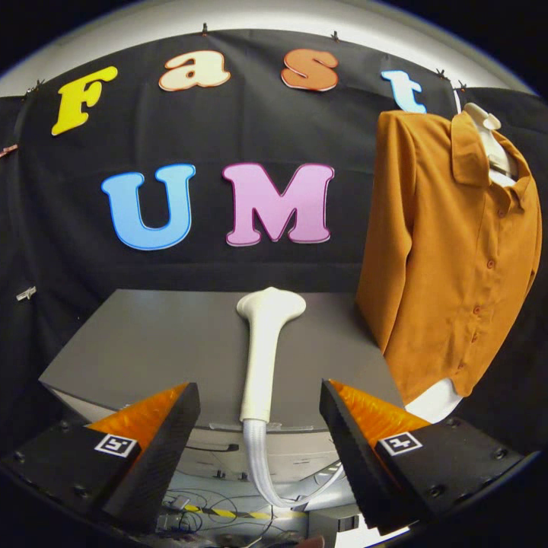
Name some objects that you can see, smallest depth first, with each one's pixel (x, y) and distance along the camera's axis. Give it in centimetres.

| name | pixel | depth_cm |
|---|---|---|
| brown button-up shirt | [451, 256] | 28.5 |
| blue letter U | [122, 189] | 64.9 |
| pink letter M | [304, 195] | 75.5 |

